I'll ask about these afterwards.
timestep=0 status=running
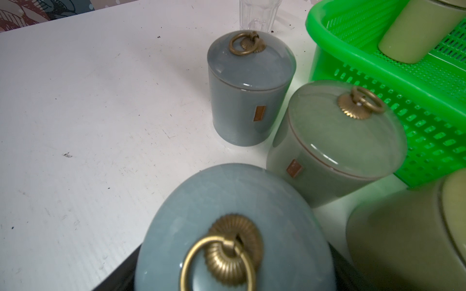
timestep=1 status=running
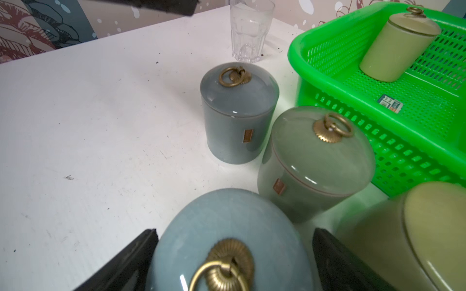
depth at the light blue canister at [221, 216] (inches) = 3
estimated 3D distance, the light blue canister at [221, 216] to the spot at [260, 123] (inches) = 4
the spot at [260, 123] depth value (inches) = 6
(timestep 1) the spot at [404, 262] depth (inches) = 4
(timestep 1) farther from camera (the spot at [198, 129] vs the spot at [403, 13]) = spot at [403, 13]
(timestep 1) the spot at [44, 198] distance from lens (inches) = 7
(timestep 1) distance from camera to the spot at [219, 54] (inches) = 14
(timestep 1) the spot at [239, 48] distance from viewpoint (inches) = 13
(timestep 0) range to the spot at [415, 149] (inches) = 6
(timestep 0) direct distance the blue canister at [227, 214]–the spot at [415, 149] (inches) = 8
